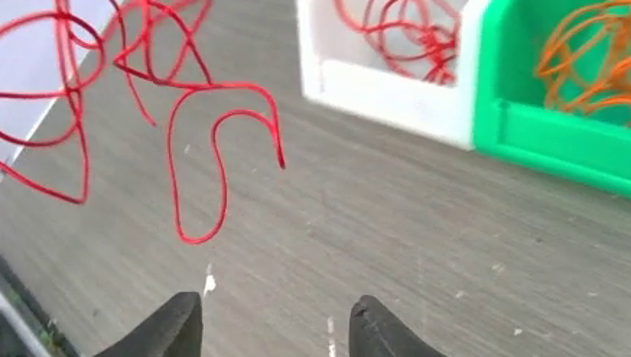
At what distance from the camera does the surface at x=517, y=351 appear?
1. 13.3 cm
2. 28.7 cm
2. 28.7 cm
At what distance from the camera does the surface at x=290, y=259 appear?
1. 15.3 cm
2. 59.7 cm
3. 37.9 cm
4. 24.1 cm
3. 37.9 cm
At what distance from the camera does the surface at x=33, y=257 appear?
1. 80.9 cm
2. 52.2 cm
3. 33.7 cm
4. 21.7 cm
2. 52.2 cm
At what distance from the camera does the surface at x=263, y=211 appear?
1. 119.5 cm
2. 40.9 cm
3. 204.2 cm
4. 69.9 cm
2. 40.9 cm
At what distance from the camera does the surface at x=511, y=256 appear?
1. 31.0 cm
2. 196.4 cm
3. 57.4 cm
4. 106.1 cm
1. 31.0 cm
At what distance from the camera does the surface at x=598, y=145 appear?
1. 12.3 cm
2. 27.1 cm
2. 27.1 cm
